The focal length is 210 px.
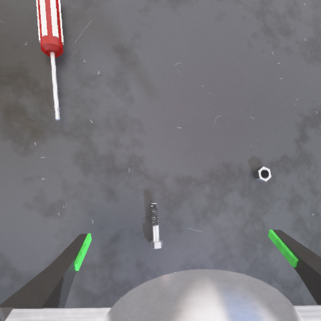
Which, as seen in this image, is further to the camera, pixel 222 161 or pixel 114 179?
pixel 222 161

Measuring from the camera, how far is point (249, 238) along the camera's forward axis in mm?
201

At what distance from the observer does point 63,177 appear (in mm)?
171

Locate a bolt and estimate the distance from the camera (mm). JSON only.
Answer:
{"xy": [155, 228], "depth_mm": 175}

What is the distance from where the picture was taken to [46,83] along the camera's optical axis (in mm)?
178

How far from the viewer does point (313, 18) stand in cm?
25.6

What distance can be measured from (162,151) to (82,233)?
0.098 meters

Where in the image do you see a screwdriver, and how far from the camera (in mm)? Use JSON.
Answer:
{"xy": [51, 38], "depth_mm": 167}

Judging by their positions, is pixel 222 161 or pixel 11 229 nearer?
pixel 11 229

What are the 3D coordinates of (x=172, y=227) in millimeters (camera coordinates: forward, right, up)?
(186, 11, -60)

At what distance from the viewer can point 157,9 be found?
213 mm

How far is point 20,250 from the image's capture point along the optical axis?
15.7 centimetres

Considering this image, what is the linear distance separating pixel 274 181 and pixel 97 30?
0.750ft

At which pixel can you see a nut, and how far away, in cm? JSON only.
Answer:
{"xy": [265, 172], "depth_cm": 21.1}

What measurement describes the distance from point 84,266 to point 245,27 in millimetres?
287

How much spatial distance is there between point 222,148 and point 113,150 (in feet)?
0.346

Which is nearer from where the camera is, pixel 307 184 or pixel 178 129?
pixel 178 129

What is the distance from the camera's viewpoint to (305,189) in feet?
0.726

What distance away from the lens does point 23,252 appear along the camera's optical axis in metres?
0.158

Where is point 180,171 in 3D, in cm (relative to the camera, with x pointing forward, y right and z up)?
(19.5, 1.8, -1.0)
